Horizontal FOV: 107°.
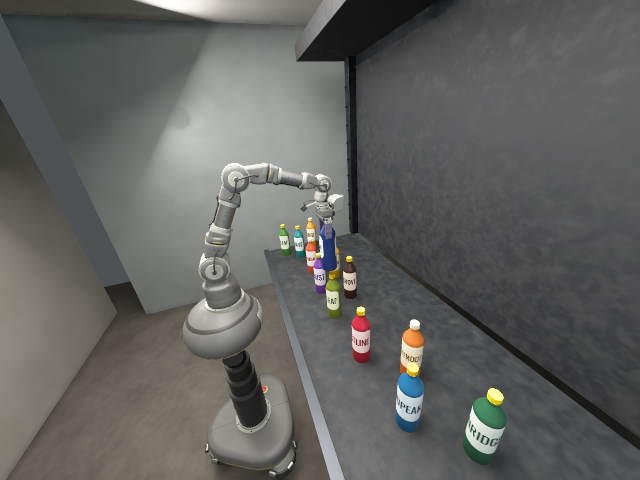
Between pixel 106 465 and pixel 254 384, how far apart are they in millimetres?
1127

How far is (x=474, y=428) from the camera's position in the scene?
0.646m

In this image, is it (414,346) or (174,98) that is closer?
(414,346)

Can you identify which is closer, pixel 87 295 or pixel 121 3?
pixel 121 3

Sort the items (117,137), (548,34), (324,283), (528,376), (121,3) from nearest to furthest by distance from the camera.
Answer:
(548,34)
(528,376)
(324,283)
(121,3)
(117,137)

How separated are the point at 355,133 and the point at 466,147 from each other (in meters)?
1.045

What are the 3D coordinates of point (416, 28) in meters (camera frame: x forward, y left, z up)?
(1.160, -0.472, 1.034)

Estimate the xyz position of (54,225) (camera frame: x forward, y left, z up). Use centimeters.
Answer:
(211.9, 237.3, 13.0)

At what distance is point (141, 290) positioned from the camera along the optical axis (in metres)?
2.549

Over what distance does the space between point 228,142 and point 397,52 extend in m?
1.654

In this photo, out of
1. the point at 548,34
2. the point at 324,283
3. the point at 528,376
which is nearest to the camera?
the point at 548,34

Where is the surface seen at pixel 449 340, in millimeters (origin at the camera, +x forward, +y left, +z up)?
(1072, -585, -454)

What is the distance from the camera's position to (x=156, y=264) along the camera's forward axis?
8.208 feet

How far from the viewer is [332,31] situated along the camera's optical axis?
125.1 centimetres

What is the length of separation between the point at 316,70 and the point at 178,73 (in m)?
1.232

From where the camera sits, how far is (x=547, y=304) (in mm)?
863

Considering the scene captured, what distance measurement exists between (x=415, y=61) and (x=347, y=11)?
40.9 cm

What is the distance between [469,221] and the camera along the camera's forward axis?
43.25 inches

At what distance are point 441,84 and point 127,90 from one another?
7.710 ft

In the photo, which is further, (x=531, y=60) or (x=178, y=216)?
(x=178, y=216)

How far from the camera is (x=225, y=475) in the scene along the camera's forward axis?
132.6 centimetres

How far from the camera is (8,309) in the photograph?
62.87 inches

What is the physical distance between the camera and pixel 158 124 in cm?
208.3
